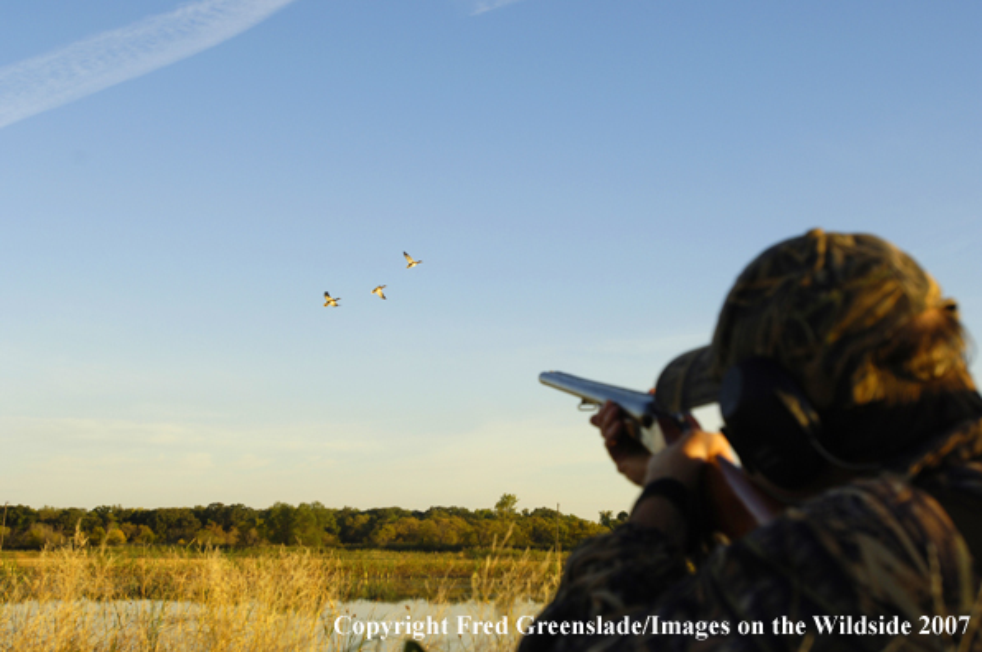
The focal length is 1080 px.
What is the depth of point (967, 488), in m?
0.83
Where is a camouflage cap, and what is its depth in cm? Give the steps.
Location: (814, 321)
Endpoints: (659, 377), (939, 288)
Apparent size = sqrt((939 - 659)^2 + (377 - 288)^2) = 294 px
True size ≈ 25.0 cm
Distance = focal length * true size / apparent size = 1080 * 25.0 / 294 = 91.8 cm
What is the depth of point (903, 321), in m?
0.91
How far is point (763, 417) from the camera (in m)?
0.94
